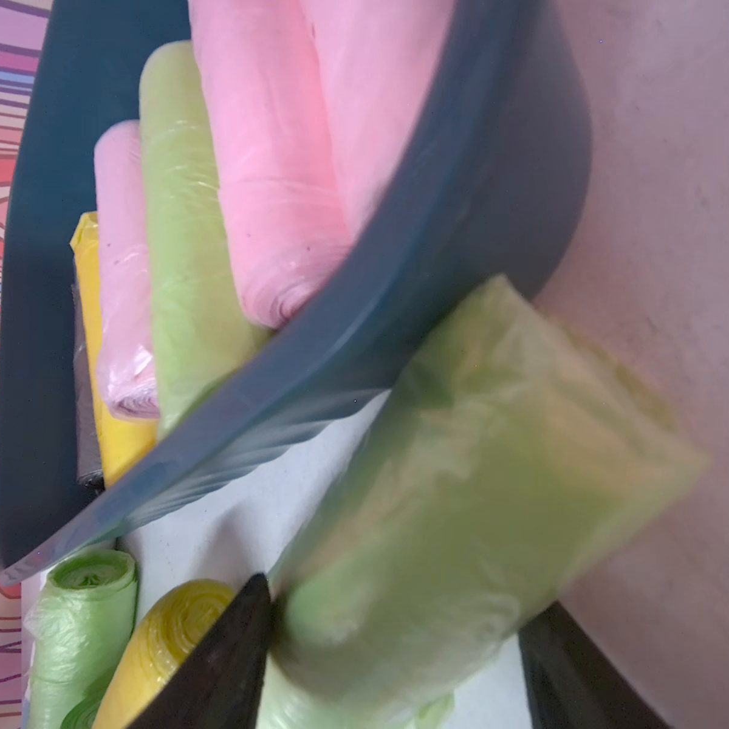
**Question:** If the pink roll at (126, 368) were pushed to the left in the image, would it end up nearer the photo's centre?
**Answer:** No.

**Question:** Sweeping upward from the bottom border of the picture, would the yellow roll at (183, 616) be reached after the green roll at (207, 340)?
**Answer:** No.

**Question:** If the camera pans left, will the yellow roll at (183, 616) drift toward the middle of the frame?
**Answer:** Yes.

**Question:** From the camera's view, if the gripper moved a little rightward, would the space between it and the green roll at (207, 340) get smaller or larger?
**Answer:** Larger.

